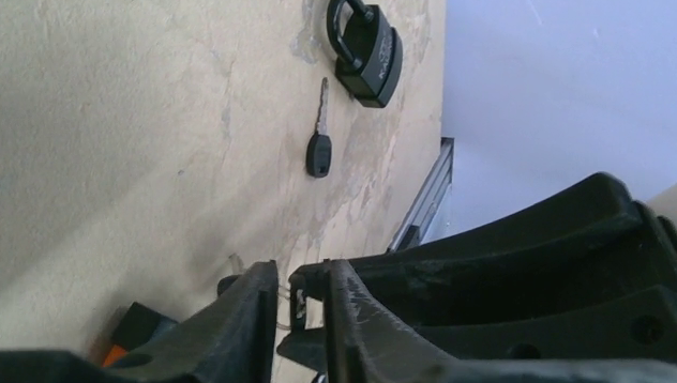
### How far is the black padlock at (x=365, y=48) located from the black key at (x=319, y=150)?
Straight line: 7.3 cm.

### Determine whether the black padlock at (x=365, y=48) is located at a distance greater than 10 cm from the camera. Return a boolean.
true

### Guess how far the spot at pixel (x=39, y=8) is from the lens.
Maybe 12.6 cm.

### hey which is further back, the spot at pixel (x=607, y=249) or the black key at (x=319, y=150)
That's the black key at (x=319, y=150).

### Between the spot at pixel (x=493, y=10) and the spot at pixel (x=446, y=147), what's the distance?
I get 19.6 cm.

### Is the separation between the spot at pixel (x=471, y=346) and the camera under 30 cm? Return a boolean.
true

